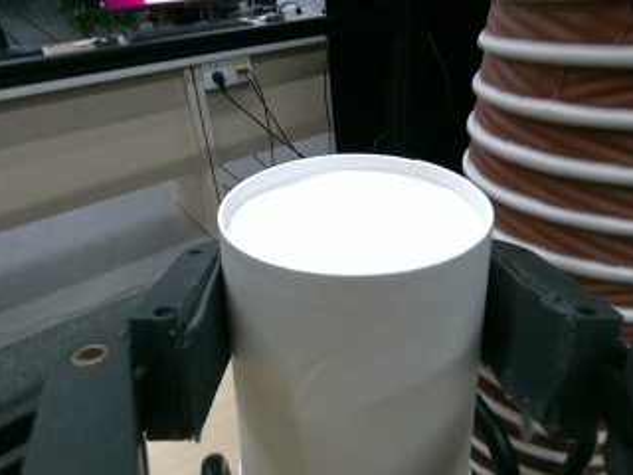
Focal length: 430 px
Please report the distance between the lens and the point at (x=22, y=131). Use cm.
115.5
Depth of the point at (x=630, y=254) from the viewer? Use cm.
11.5
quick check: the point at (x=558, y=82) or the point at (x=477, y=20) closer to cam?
point at (x=558, y=82)
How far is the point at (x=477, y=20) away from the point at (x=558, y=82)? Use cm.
124.6
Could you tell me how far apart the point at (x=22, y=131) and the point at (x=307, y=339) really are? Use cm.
137.6
